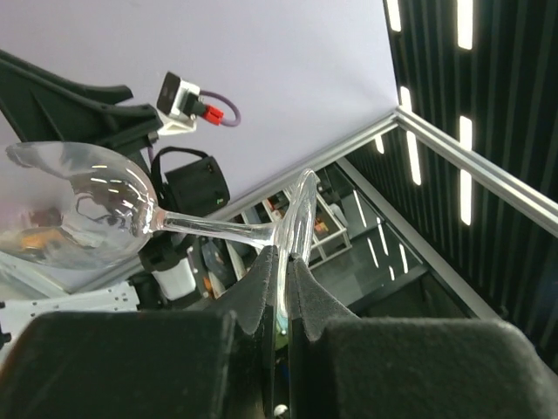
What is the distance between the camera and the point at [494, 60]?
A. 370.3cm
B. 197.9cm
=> B.
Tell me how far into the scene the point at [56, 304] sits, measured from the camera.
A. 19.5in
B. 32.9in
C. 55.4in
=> A.
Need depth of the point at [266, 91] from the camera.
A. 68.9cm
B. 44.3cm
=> A.
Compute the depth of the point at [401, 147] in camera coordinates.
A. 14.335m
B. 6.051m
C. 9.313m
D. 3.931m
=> D.
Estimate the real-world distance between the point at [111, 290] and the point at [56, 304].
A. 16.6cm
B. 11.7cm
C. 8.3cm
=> C.
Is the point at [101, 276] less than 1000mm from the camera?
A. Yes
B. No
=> A.
